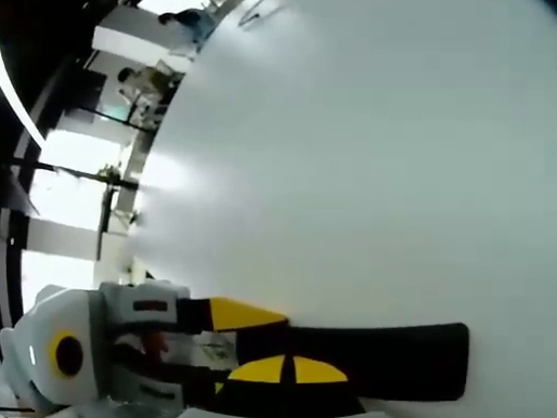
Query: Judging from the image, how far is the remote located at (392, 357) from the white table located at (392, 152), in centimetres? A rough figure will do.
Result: The white table located at (392, 152) lies at a distance from the remote located at (392, 357) of about 11 cm.
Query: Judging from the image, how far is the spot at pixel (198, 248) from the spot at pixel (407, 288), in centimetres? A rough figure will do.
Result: The spot at pixel (407, 288) lies at a distance from the spot at pixel (198, 248) of about 21 cm.
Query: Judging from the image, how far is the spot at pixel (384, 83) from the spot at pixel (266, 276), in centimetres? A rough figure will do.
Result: The spot at pixel (266, 276) lies at a distance from the spot at pixel (384, 83) of about 17 cm.
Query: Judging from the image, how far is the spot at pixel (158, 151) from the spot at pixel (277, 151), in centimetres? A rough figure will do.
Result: The spot at pixel (277, 151) lies at a distance from the spot at pixel (158, 151) of about 51 cm.
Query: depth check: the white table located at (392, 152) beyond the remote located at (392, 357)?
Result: yes
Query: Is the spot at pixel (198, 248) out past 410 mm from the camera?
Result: no
